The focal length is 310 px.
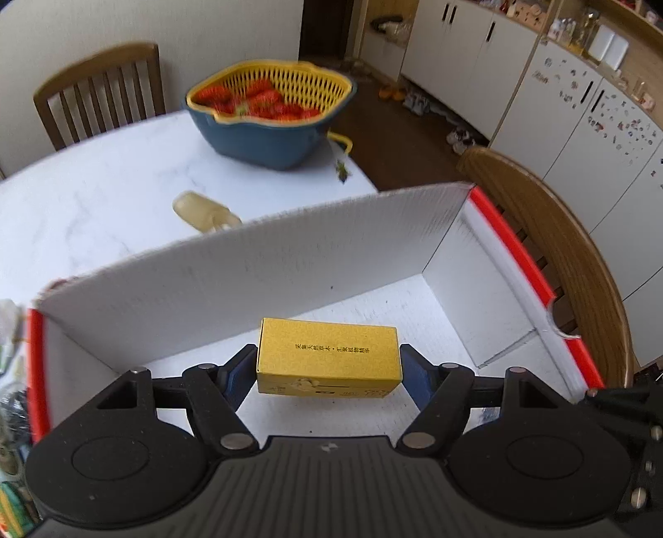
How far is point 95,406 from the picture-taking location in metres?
0.063

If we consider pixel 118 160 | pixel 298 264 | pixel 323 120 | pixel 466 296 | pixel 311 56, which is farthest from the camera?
pixel 311 56

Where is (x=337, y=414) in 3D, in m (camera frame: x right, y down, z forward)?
(0.007, 0.098, 0.204)

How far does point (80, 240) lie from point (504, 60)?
2018 millimetres

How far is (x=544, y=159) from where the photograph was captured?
131.4cm

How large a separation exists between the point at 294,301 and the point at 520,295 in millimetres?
156

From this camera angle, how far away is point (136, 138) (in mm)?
352

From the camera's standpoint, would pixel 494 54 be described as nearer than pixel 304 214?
No

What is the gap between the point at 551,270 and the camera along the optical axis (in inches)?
14.89

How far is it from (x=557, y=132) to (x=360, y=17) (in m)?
2.038

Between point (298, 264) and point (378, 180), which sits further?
point (378, 180)

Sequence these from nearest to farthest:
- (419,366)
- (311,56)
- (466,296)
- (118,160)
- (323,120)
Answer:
(419,366), (466,296), (323,120), (118,160), (311,56)

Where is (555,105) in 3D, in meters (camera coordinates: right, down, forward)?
(1.189, -0.890, 1.105)

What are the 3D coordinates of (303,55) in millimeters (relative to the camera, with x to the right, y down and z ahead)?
(-222, -2001, 2289)

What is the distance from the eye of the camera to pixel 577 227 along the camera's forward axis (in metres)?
0.321

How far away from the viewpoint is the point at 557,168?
1.258 m

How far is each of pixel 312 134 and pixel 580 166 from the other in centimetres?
160.4

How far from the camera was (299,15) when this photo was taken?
837 mm

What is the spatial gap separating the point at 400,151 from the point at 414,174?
0.221 meters

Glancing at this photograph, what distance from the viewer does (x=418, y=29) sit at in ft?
5.444

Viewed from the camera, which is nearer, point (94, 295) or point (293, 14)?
point (94, 295)

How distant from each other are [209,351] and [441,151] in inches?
77.46

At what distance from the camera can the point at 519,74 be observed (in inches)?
47.55
